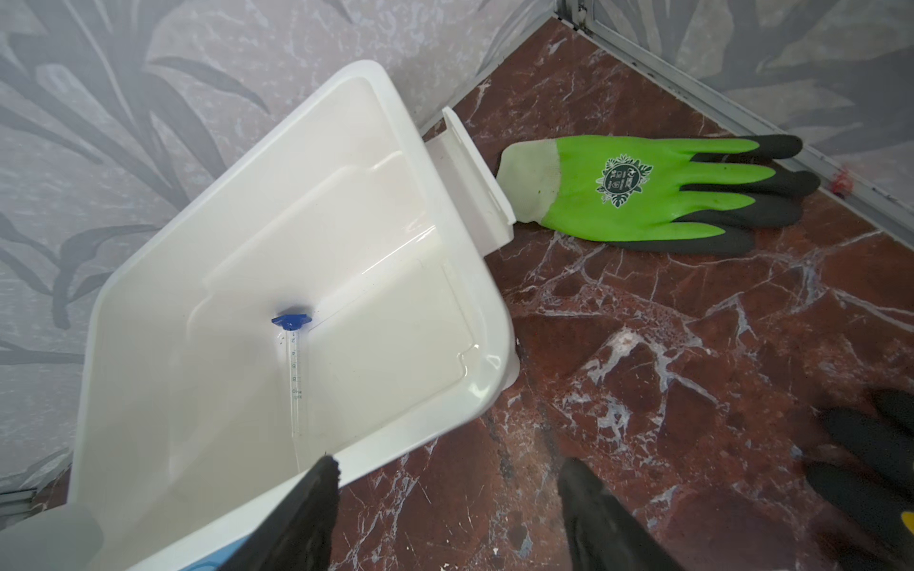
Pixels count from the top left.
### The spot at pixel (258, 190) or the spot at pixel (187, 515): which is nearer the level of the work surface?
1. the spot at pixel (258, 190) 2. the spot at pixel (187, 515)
2. the spot at pixel (187, 515)

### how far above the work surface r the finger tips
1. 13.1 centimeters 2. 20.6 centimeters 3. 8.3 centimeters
2. 20.6 centimeters

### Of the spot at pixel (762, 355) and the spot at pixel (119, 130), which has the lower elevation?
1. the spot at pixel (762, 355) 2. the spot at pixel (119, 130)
1. the spot at pixel (762, 355)

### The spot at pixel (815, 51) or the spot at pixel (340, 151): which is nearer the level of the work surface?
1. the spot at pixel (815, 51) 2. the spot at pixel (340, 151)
1. the spot at pixel (815, 51)

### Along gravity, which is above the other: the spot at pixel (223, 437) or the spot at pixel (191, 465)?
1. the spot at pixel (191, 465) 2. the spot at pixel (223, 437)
1. the spot at pixel (191, 465)

